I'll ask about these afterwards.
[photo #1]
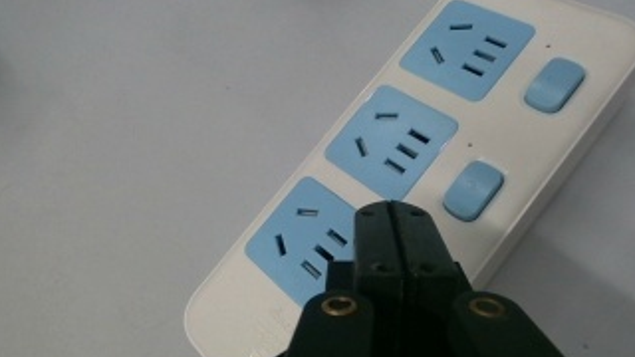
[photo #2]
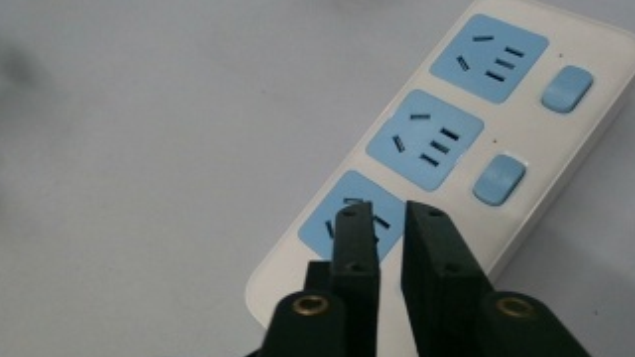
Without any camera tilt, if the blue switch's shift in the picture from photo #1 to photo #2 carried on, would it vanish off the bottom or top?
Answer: Top.
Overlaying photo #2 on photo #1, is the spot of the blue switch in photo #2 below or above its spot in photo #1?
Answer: Above.
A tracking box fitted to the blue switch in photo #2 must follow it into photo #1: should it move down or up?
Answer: Down.
